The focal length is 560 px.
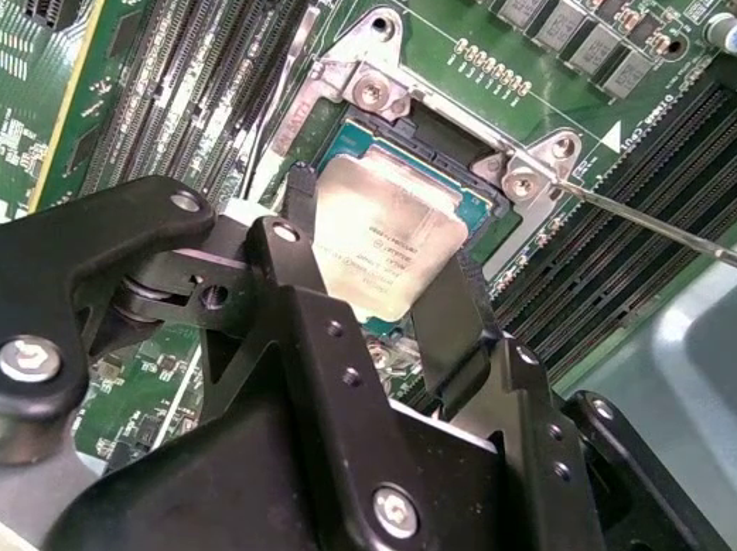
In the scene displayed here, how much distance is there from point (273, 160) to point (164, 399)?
10.2 centimetres

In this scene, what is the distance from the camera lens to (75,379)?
60mm

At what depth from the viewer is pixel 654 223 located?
11.8 centimetres

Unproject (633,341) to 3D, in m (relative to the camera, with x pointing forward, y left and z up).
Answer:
(0.184, -0.084, -0.021)

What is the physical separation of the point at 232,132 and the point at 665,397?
0.469ft

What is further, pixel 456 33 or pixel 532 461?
pixel 456 33

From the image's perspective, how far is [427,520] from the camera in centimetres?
6.3

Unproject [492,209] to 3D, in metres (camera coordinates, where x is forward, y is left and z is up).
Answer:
(0.154, -0.033, 0.018)

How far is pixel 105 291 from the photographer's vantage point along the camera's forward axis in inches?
3.42

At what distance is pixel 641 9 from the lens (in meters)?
0.13

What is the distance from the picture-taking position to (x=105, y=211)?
89 millimetres

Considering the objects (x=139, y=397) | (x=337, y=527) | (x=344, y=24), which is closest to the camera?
(x=337, y=527)

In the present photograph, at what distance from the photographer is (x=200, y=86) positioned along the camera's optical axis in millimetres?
135

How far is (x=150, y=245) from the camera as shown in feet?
0.30

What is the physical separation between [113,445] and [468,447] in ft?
0.56

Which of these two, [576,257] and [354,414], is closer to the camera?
[354,414]

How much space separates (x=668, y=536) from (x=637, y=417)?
3.27 inches

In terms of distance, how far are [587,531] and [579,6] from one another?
0.362ft

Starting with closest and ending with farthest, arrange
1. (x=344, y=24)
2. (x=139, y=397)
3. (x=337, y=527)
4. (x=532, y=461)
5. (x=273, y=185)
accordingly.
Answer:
(x=337, y=527) → (x=532, y=461) → (x=344, y=24) → (x=273, y=185) → (x=139, y=397)

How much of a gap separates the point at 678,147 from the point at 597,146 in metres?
0.02

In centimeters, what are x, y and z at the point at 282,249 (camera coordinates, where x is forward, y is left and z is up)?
(10.4, 1.6, 0.5)

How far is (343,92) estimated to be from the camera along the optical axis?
0.14 m

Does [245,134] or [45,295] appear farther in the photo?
[245,134]
